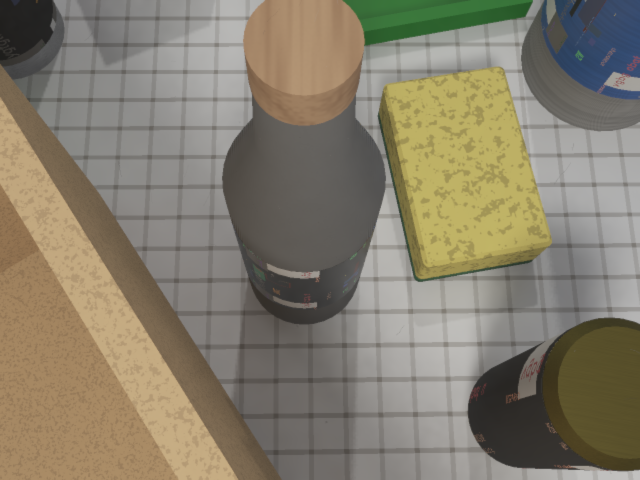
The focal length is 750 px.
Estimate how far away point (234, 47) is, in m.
0.444
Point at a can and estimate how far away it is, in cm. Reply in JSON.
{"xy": [565, 401], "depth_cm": 25.7}
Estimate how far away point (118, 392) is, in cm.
38.3
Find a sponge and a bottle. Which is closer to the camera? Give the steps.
Sponge: pixel (461, 174), depth ~ 38.6 cm
Bottle: pixel (304, 161), depth ~ 22.0 cm
Depths: 22.0 < 38.6
Closer: bottle
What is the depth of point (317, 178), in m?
0.233
